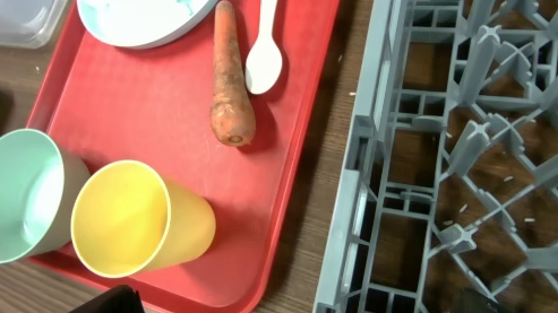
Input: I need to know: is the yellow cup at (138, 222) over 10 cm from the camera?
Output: yes
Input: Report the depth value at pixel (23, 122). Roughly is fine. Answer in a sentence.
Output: Pixel (23, 122) has a depth from the camera of 42 cm.
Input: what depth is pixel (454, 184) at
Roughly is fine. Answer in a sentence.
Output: Pixel (454, 184) appears at a camera distance of 26 cm.
